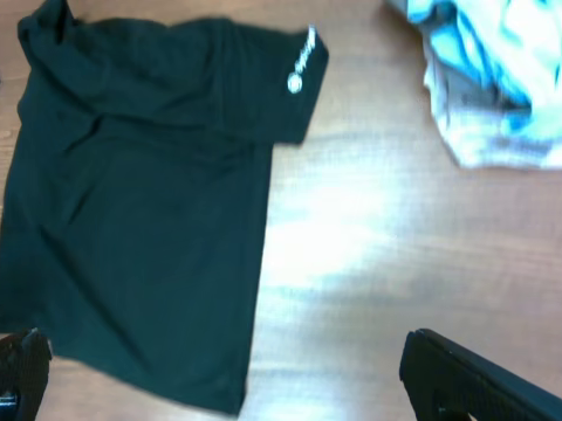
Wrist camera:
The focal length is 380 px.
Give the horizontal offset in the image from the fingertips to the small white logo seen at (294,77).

right: 84 millimetres

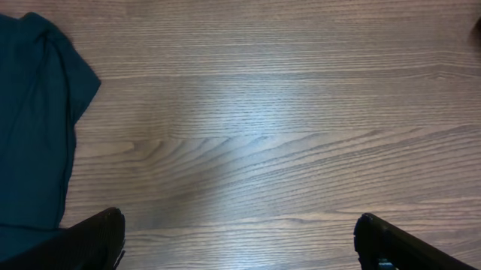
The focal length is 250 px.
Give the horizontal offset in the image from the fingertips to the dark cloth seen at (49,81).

left: 237 millimetres

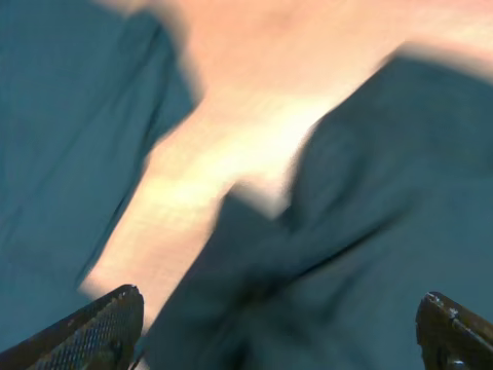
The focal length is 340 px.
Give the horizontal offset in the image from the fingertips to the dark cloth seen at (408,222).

right: 115 millimetres

